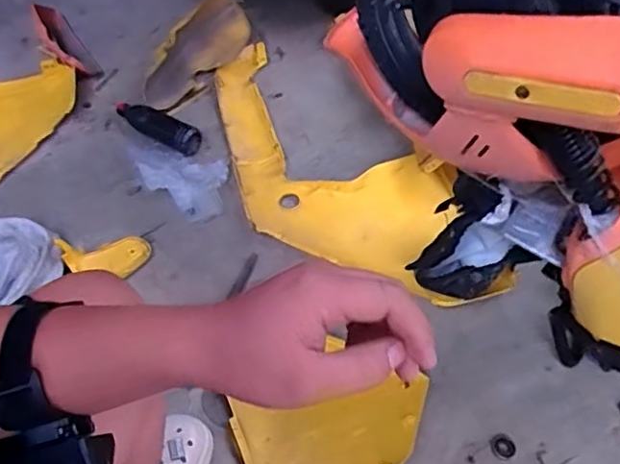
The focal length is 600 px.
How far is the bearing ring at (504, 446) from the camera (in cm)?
92.6
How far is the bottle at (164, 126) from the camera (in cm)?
131.0
